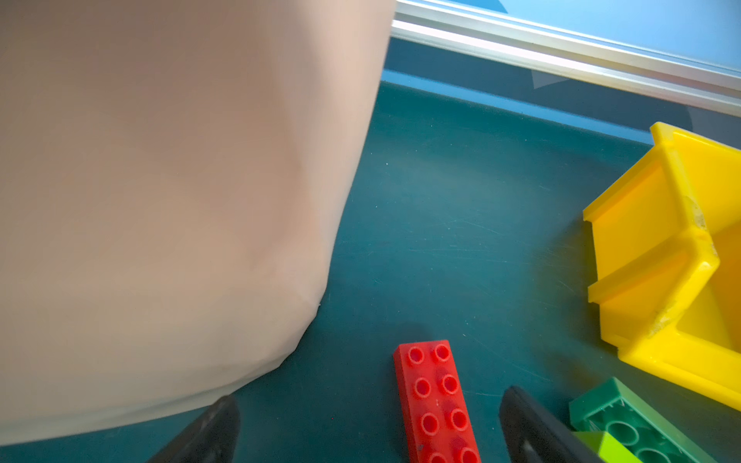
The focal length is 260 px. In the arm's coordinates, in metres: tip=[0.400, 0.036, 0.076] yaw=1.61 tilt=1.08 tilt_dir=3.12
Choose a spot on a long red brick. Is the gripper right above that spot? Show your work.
Long red brick: at (435, 400)
Where the gripper would land: (350, 412)
Error right in the image ≈ 0.044 m
Error up in the image ≈ 0.003 m
Image right, in the arm's axes = (cos(yaw), sin(yaw)) = (cos(1.61), sin(1.61)) = (-0.039, 0.999)
Image up, in the arm's axes = (-sin(yaw), cos(yaw)) = (-0.999, -0.039)
Move = error right × image right + error up × image up = 0.044 × (-0.039, 0.999) + 0.003 × (-0.999, -0.039) = (-0.005, 0.044) m
New position = tip + move = (0.400, 0.036) + (-0.005, 0.044) = (0.395, 0.080) m
Distance to move = √((-0.005)² + 0.044²) = 0.044 m
Lined up (within 0.02 m)? 0.044 ≥ 0.02, so no
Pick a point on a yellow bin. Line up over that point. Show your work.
Yellow bin: at (674, 261)
Where the gripper would land: (350, 412)
Error right in the image ≈ 0.182 m
Error up in the image ≈ 0.067 m
Image right, in the arm's axes = (cos(yaw), sin(yaw)) = (cos(1.61), sin(1.61)) = (-0.039, 0.999)
Image up, in the arm's axes = (-sin(yaw), cos(yaw)) = (-0.999, -0.039)
Move = error right × image right + error up × image up = 0.182 × (-0.039, 0.999) + 0.067 × (-0.999, -0.039) = (-0.074, 0.179) m
New position = tip + move = (0.400, 0.036) + (-0.074, 0.179) = (0.326, 0.215) m
Distance to move = √((-0.074)² + 0.179²) = 0.194 m
Lined up before the move (within 0.02 m)? 0.194 ≥ 0.02, so no
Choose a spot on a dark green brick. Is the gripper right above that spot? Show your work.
Dark green brick: at (625, 421)
Where the gripper would land: (350, 412)
Error right in the image ≈ 0.144 m
Error up in the image ≈ -0.006 m
Image right, in the arm's axes = (cos(yaw), sin(yaw)) = (cos(1.61), sin(1.61)) = (-0.039, 0.999)
Image up, in the arm's axes = (-sin(yaw), cos(yaw)) = (-0.999, -0.039)
Move = error right × image right + error up × image up = 0.144 × (-0.039, 0.999) + (-0.006) × (-0.999, -0.039) = (0.000, 0.144) m
New position = tip + move = (0.400, 0.036) + (0.000, 0.144) = (0.400, 0.180) m
Distance to move = √(0.000² + 0.144²) = 0.144 m
Lined up (within 0.02 m)? 0.144 ≥ 0.02, so no
